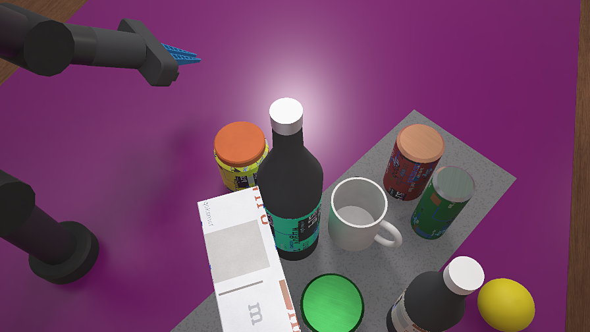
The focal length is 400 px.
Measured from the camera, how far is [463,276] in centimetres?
35.1

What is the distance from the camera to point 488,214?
63.2 centimetres

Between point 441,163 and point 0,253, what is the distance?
0.71 metres

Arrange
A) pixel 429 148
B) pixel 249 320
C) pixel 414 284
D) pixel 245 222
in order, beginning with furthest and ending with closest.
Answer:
pixel 429 148 → pixel 414 284 → pixel 245 222 → pixel 249 320

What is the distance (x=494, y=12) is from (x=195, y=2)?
0.66m

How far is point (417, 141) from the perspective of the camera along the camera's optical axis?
0.56m

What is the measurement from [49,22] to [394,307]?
0.53m

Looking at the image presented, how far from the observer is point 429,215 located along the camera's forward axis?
0.55 metres

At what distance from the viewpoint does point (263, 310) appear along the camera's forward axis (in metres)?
0.30

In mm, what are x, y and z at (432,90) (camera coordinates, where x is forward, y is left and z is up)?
(767, -262, 143)

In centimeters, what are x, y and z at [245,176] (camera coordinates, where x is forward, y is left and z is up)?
(59.6, 7.2, -1.5)

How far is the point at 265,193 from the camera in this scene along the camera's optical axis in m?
0.45

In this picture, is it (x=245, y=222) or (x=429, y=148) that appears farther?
(x=429, y=148)

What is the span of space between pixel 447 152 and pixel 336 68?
0.27 m

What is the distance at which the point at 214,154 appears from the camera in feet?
1.97

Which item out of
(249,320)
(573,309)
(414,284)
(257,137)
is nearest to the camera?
(249,320)

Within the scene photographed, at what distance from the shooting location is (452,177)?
1.685 ft

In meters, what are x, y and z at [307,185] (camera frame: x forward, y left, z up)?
(0.432, -0.014, -0.021)

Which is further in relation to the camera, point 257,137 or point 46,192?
point 46,192

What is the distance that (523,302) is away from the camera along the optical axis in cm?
49.8

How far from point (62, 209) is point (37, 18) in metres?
0.32

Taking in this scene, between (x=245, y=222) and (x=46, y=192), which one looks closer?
(x=245, y=222)

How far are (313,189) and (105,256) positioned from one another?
1.200 feet
